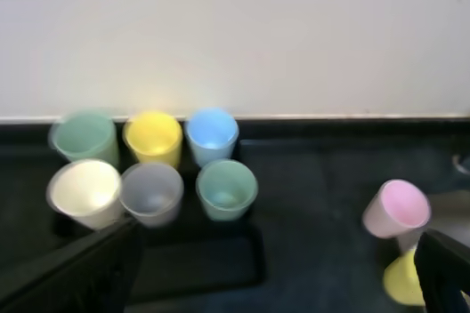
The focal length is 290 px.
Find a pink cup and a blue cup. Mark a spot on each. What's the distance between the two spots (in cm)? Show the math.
Pink cup: at (398, 211), depth ≈ 46.8 cm
Blue cup: at (212, 127), depth ≈ 45.7 cm
Offset in the image plane ≈ 33.0 cm
Depth offset = 46.8 - 45.7 = 1.1 cm
Straight-line distance = √(offset in the image plane² + depth offset²) = √(33.0² + 1.1²) = 33.0 cm
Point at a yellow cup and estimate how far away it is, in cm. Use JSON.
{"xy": [152, 130], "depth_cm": 43.2}
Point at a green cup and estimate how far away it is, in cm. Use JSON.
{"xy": [84, 134], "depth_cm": 41.1}
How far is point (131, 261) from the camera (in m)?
0.097
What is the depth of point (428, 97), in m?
0.557
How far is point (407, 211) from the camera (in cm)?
46.4
